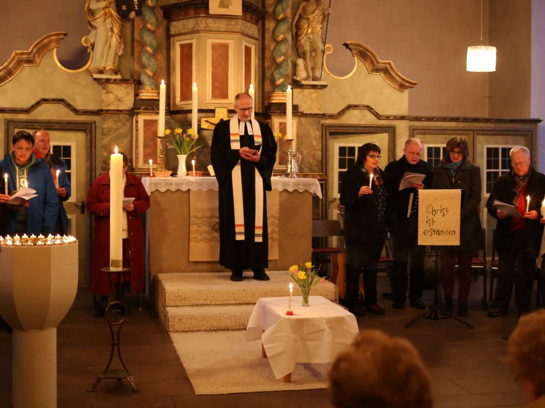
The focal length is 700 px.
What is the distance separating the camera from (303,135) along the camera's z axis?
9451 millimetres

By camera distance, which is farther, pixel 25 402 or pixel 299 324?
pixel 299 324

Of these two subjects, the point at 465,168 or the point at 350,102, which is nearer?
the point at 465,168

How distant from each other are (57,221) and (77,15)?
501 centimetres

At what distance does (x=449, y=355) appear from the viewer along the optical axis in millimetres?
5405

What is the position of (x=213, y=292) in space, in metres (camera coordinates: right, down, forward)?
(-0.53, 0.78, 6.24)

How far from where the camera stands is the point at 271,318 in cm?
490

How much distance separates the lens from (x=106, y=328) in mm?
6200

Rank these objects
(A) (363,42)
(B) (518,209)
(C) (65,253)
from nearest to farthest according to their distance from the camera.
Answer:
(C) (65,253) → (B) (518,209) → (A) (363,42)

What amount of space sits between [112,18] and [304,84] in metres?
2.64

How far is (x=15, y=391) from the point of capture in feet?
12.8

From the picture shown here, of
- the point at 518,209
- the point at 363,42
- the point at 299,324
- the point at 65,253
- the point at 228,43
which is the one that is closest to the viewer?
the point at 65,253

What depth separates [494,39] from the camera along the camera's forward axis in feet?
38.8

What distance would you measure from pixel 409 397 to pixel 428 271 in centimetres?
759

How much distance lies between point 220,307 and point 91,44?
4494mm

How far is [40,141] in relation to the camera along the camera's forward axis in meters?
6.59

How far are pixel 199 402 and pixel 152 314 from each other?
2.66 meters

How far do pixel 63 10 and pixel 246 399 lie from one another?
318 inches

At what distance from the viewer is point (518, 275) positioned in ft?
22.0

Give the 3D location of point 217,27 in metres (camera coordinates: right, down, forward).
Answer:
(-0.70, -2.24, 8.80)

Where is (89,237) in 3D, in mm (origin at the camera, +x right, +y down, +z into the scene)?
(-2362, 436, 9030)

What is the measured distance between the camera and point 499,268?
22.7ft

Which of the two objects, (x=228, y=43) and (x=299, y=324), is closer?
(x=299, y=324)
